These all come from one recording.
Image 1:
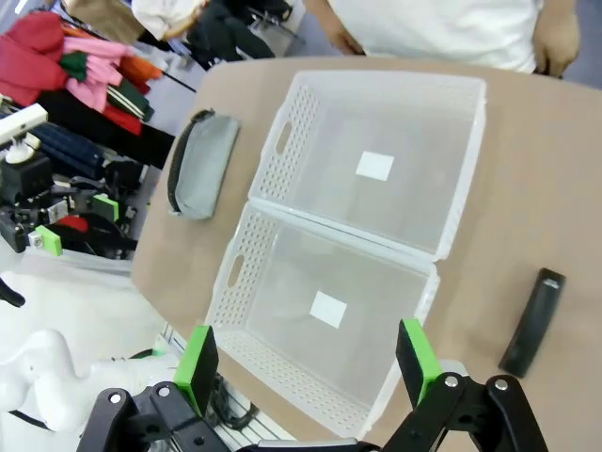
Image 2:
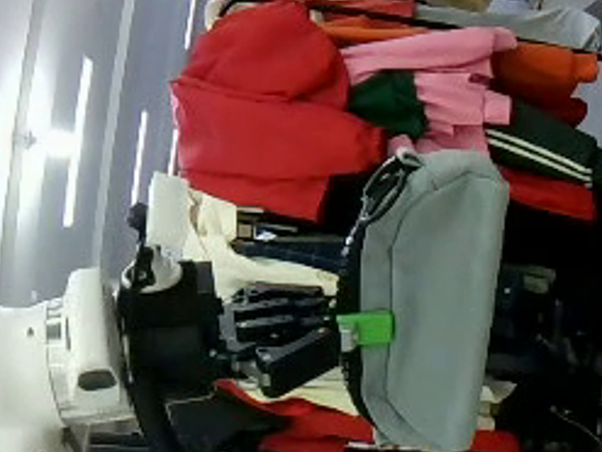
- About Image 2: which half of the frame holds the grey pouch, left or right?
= right
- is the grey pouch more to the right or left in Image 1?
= left
